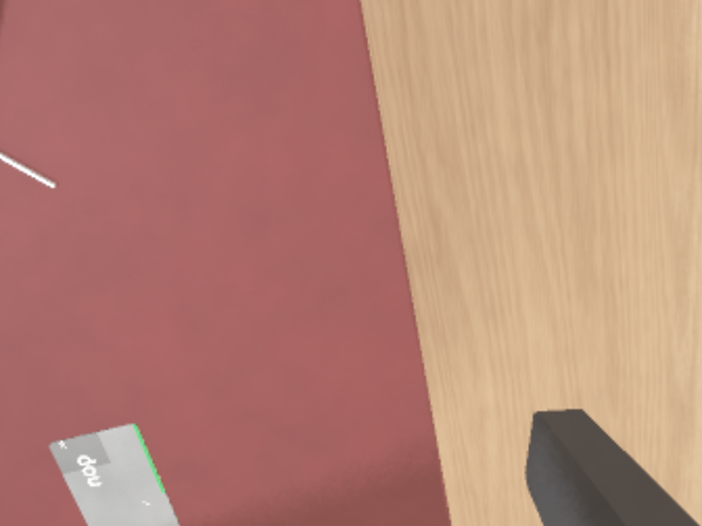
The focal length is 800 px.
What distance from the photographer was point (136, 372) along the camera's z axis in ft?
1.43

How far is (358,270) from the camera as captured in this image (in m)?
0.42

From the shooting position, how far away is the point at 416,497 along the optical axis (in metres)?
0.50

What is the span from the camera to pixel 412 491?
0.50 meters

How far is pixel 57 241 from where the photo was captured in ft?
1.29

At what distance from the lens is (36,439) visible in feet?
1.46

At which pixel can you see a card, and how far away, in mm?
[115,485], 467 mm

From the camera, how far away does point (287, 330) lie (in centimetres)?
43.5
